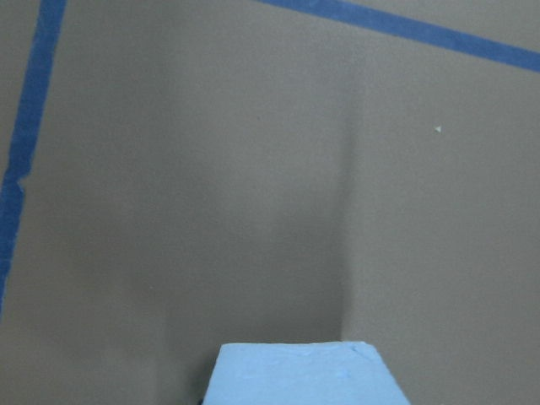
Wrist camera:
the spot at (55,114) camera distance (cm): 16.3
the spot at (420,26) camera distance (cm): 18.7
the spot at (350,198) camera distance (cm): 18.2
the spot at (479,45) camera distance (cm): 19.1
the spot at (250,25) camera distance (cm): 17.5
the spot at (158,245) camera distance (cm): 16.9
